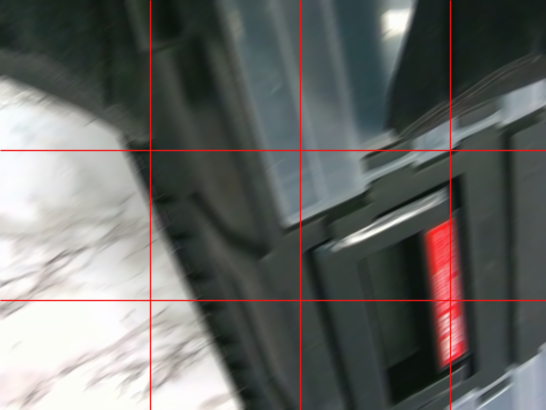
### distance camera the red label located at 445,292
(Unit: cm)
Maybe 20.6 centimetres.

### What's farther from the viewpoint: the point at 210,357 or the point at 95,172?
The point at 210,357.

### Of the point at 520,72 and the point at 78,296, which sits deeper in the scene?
That's the point at 78,296.

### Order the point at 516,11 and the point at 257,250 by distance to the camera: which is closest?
It looks like the point at 516,11 is nearer.

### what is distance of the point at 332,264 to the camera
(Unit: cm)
The depth is 16.9 centimetres.

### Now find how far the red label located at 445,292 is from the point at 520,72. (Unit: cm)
Roughly 14.3 centimetres.

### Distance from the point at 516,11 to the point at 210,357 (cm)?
Just about 40.2 centimetres.

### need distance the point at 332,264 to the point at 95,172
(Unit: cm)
My estimate is 21.8 centimetres.

